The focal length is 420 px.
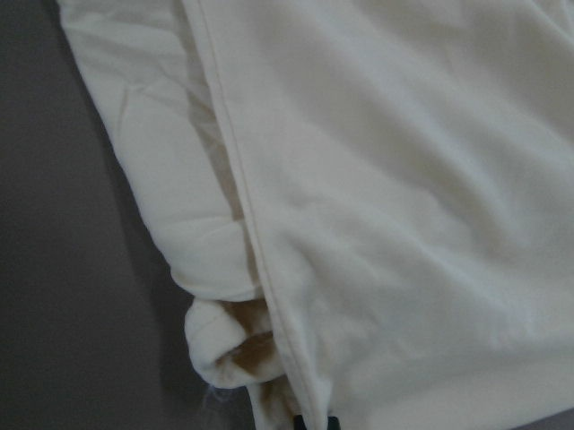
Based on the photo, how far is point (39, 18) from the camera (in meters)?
0.15

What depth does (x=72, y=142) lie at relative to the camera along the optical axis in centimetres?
15.5

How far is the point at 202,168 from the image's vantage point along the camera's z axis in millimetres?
151

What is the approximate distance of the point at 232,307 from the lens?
146 millimetres

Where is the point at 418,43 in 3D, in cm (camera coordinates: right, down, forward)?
(5.5, -7.4, 17.6)

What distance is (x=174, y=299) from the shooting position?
0.16 meters

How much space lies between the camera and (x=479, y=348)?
0.17 meters

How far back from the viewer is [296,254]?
0.482 ft

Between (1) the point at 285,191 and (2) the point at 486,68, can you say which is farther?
(2) the point at 486,68

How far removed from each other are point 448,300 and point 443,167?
53 millimetres

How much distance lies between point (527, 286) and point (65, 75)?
0.21m

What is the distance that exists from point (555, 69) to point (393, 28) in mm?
77

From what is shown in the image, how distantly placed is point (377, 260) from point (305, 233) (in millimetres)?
29

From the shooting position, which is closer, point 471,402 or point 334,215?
point 334,215

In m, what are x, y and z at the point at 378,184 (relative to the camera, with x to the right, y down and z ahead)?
(0.036, -0.013, 0.166)

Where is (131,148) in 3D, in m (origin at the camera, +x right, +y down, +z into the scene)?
(-0.056, -0.025, 0.150)

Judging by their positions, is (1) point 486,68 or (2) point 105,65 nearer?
(2) point 105,65

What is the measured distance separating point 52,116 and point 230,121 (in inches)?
2.58

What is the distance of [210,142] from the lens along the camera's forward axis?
15.4 cm

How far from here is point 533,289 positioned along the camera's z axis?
183 mm

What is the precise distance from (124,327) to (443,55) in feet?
0.56
